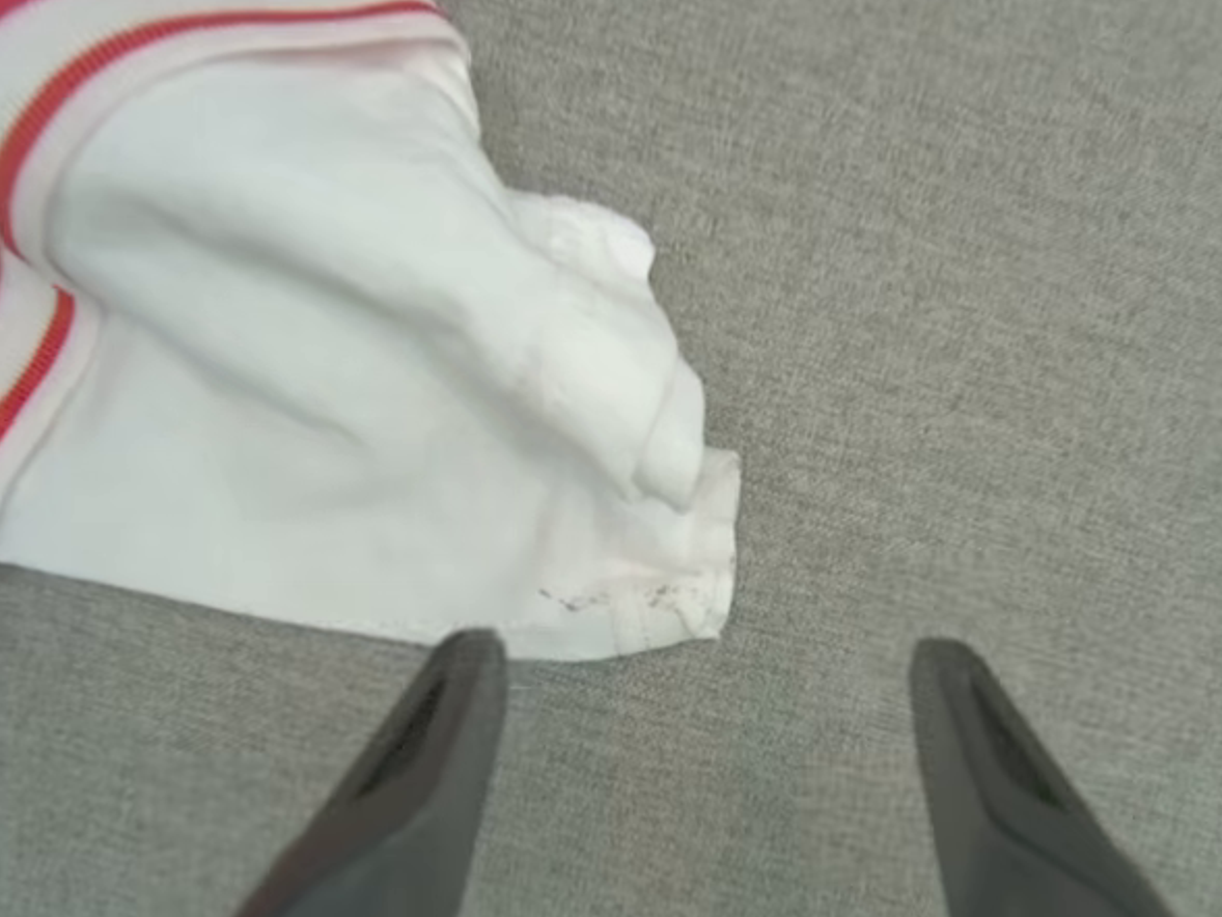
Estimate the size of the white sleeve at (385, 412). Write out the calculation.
True size ≈ 9.3 cm
Opposite edges: (349, 629), (447, 46)
Apparent size = sqrt((447 - 349)^2 + (629 - 46)^2) = 591 px
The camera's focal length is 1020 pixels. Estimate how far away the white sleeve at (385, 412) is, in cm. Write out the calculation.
Depth = focal length * true size / apparent size = 1020 * 9.3 / 591 = 16.1 cm
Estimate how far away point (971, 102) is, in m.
0.176
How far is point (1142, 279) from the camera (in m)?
0.180
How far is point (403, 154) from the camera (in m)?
0.138
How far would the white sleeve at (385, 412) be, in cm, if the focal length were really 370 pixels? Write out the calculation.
Depth = focal length * true size / apparent size = 370 * 9.3 / 591 = 5.8 cm
